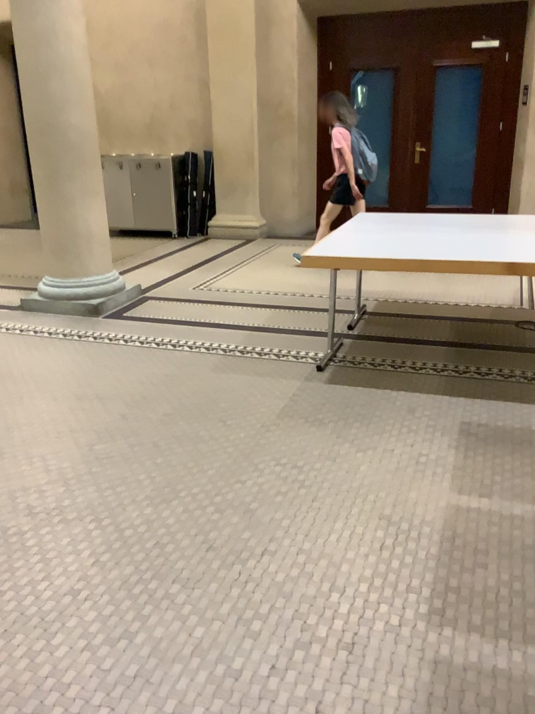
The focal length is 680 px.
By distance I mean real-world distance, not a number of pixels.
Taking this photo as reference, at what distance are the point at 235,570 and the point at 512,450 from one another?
1.49 metres

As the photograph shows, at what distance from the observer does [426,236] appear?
13.4 feet

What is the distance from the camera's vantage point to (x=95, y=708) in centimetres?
177

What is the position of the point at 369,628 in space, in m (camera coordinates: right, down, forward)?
(0.31, 0.82, 2.04)

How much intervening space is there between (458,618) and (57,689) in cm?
119

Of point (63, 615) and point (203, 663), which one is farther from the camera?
point (63, 615)

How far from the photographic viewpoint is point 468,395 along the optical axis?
12.1 ft

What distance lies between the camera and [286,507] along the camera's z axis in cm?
269

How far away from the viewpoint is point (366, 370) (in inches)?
160

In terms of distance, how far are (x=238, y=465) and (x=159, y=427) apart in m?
0.58

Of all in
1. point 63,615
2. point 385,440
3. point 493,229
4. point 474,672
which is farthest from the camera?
point 493,229

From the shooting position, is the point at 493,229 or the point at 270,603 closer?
the point at 270,603

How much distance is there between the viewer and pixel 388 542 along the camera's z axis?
8.04ft

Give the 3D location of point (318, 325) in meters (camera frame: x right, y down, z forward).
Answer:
(0.37, -0.23, 4.88)

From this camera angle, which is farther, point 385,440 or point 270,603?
point 385,440

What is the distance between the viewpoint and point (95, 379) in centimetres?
403

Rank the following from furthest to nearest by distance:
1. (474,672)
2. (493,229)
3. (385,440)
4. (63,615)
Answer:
1. (493,229)
2. (385,440)
3. (63,615)
4. (474,672)

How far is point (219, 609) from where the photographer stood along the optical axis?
213cm

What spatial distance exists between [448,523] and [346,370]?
5.36 ft

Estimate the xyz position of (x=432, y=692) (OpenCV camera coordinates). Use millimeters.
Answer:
(443, 896, 1810)

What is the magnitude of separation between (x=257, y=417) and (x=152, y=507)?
0.93 m

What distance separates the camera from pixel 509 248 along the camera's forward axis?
377 cm

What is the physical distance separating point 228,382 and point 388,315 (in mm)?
1532
